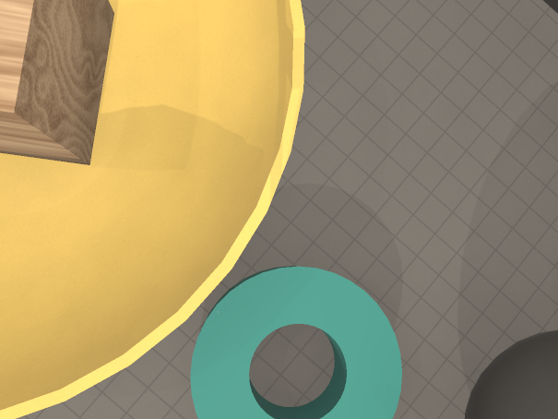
Relative to the camera, the bowl at (140, 206) sits at a depth of 167 mm.
Of the block at (26, 63) and point (173, 188), the camera is closer to the block at (26, 63).
Point (338, 158) and the ball at (542, 406) are 103 mm apart.
